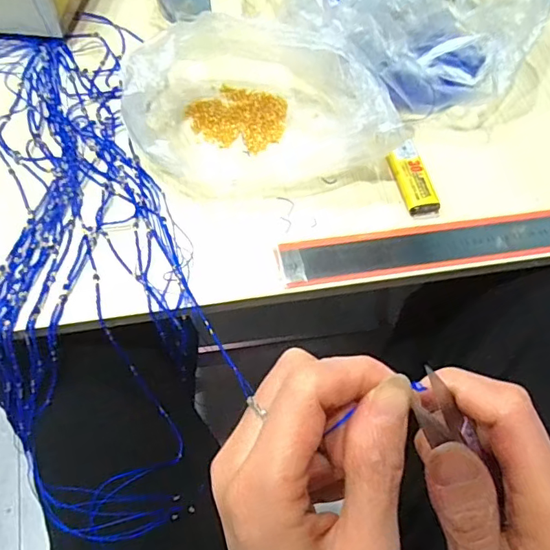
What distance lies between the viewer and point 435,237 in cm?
35.1

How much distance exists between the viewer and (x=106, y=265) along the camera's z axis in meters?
0.325

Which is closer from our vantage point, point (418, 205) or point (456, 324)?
point (418, 205)

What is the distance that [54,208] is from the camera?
34.3 cm

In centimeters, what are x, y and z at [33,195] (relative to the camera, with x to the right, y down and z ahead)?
(-17.1, -5.6, 34.9)

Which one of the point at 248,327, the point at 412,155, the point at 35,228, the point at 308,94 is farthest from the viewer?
the point at 248,327

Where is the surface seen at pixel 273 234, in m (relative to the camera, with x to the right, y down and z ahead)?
(-0.001, -0.028, 0.346)

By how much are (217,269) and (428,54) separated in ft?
0.810

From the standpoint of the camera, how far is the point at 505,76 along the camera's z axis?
388mm

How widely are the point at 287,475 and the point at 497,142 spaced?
0.346 m

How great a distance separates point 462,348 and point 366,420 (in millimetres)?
287

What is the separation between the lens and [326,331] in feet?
2.683

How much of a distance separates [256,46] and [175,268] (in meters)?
0.176

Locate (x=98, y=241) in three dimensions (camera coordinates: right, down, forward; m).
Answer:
(-0.119, -0.022, 0.333)

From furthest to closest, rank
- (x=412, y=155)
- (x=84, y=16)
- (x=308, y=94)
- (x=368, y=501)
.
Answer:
(x=84, y=16) > (x=308, y=94) > (x=412, y=155) > (x=368, y=501)

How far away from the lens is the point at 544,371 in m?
0.376

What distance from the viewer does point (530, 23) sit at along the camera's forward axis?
15.11 inches

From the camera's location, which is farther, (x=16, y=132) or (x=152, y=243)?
(x=16, y=132)

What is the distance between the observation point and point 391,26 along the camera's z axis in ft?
1.251

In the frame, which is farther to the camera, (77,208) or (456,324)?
(456,324)

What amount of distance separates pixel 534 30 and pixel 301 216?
229mm

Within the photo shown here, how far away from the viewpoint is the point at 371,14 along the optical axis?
36.0 centimetres

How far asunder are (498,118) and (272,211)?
21.2 cm
